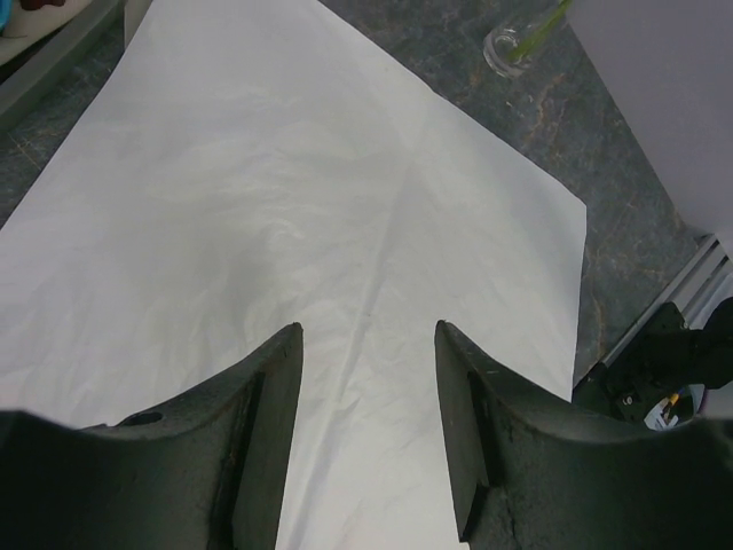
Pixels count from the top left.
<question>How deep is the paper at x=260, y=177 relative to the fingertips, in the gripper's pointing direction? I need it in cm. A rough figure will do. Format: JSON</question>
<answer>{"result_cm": 23}</answer>
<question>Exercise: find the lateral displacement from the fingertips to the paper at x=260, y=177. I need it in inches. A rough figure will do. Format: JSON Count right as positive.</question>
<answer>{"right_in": -4}</answer>
